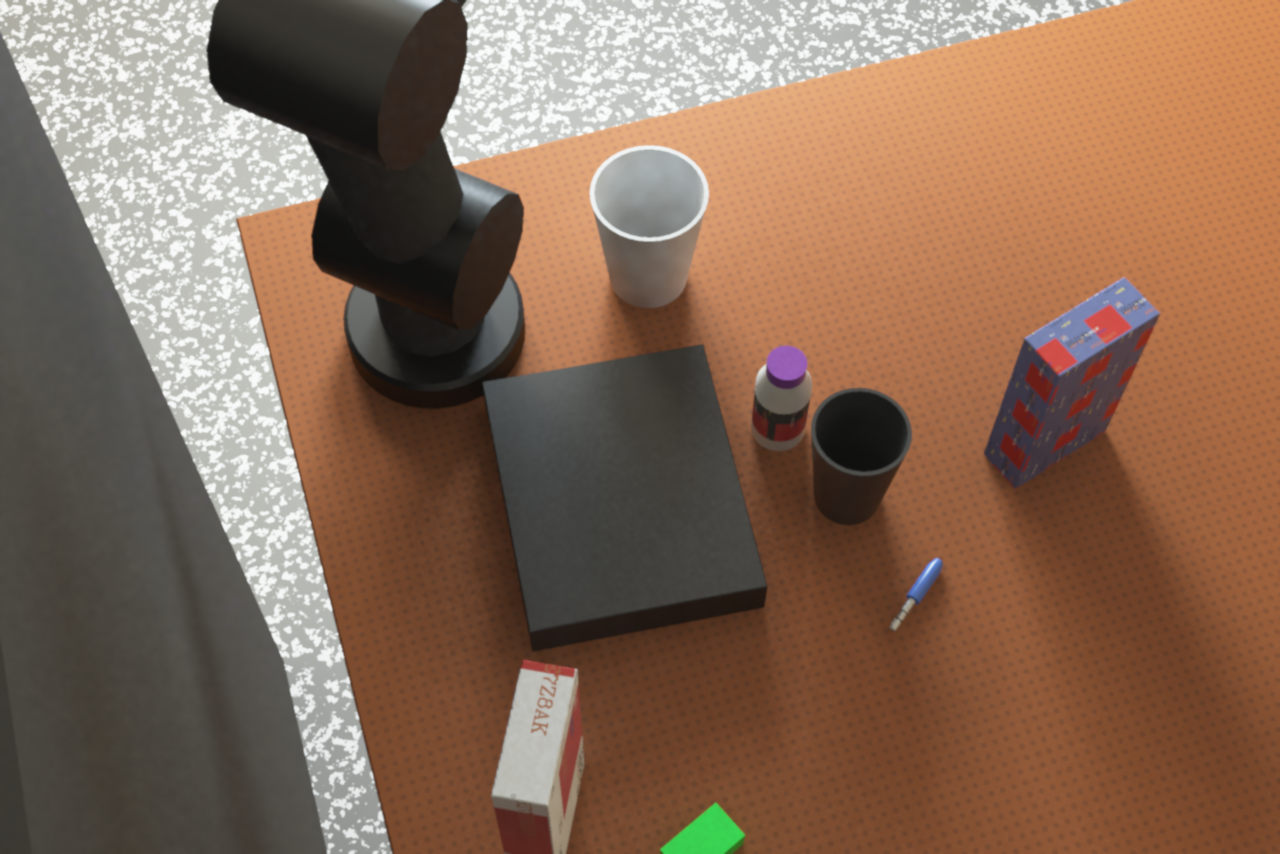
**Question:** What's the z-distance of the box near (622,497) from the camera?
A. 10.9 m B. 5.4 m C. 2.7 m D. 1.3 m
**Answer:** D. 1.3 m

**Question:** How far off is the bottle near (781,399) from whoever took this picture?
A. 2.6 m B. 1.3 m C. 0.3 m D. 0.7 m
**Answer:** B. 1.3 m

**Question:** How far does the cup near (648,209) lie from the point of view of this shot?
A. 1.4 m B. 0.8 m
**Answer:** A. 1.4 m

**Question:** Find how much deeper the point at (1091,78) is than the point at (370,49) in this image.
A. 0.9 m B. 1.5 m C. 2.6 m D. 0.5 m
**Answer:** D. 0.5 m

